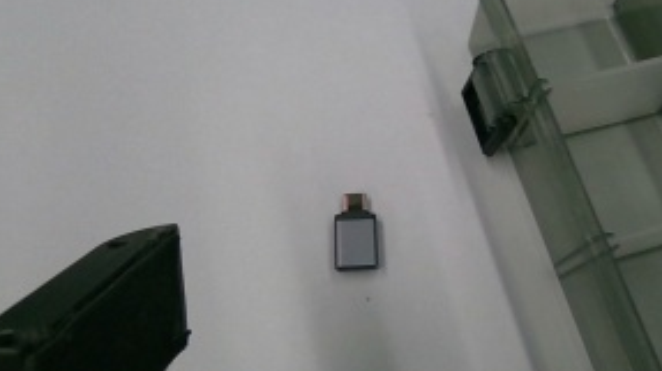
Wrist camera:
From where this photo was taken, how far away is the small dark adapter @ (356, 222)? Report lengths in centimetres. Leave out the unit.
17
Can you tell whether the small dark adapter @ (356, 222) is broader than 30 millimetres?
no
